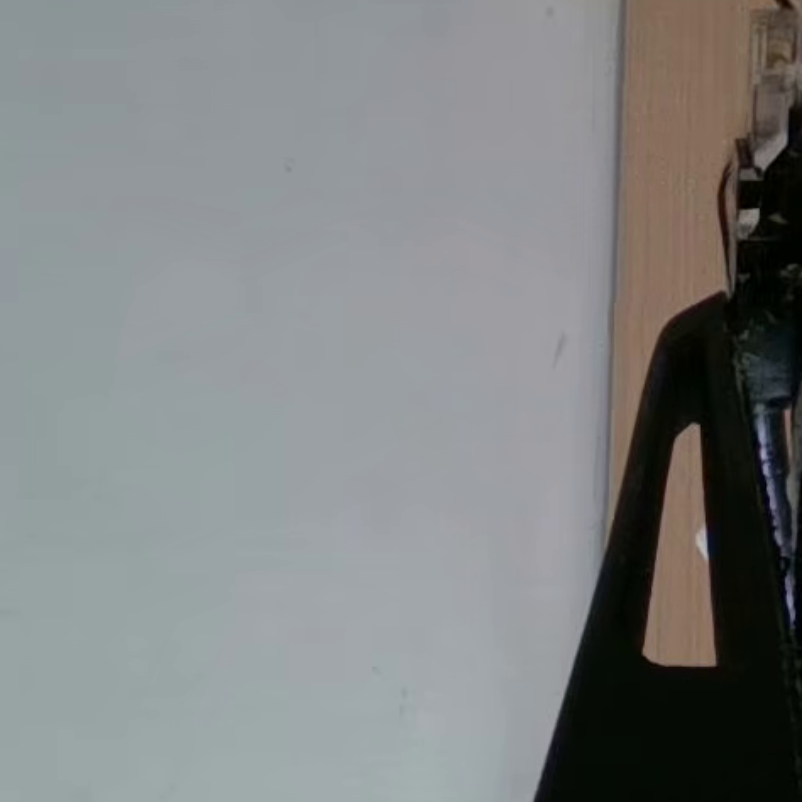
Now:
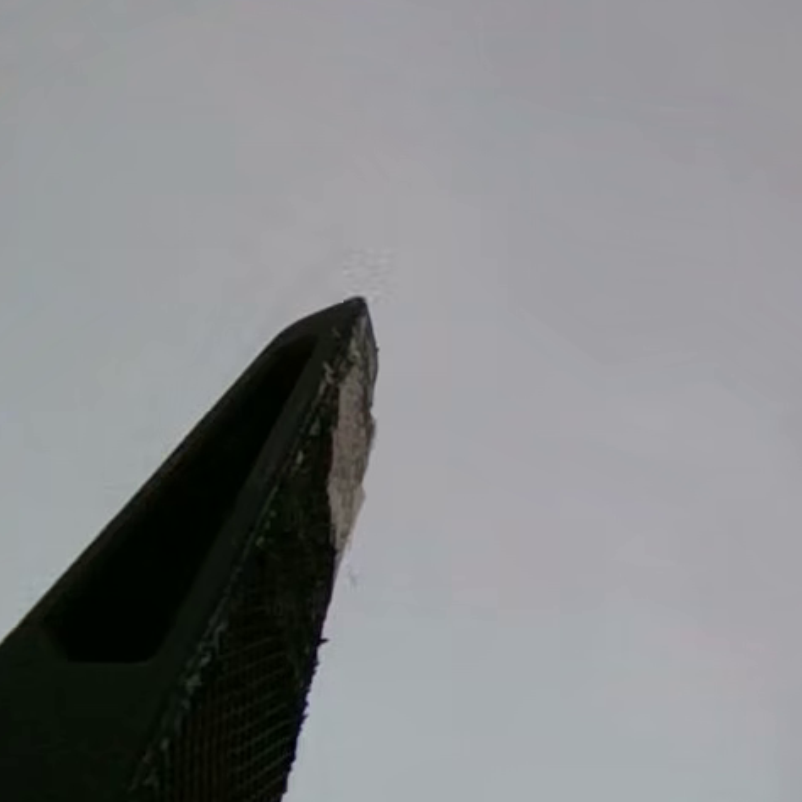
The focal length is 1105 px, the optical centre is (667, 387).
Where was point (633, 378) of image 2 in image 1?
[175, 210]
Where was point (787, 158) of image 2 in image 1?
out of view
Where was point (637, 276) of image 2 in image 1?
[142, 69]
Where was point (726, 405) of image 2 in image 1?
[313, 213]
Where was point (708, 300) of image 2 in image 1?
[254, 81]
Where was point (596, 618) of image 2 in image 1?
[206, 524]
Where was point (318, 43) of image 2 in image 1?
out of view
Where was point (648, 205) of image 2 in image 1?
out of view
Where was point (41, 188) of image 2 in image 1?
out of view
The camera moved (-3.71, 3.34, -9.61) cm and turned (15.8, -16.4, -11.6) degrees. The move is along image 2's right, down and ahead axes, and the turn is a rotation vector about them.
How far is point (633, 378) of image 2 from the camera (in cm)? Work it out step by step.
Match in image 1: (175, 210)
Lens distortion: small
Corrected for the turn = (175, 210) rotated by (-15.8, 16.4, 11.6) degrees = (535, 462)
Disparity in x = 535 − 633 = -98 px
Pixels from centre = 535 − 667 = -132 px
Depth = (focal length × move right − pixels from centre × move ahead) ÷ disparity = (1105 × (-3.71) − (-132) × (-9.61)) ÷ (-98) = (-4099.55 − 1268.52) ÷ (-98) = -5368.07 ÷ (-98) = 54.8 cm
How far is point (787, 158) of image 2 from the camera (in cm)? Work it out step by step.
Match in image 1: out of view, so can't triangulate
Depth by eye ≈ 61.4 cm
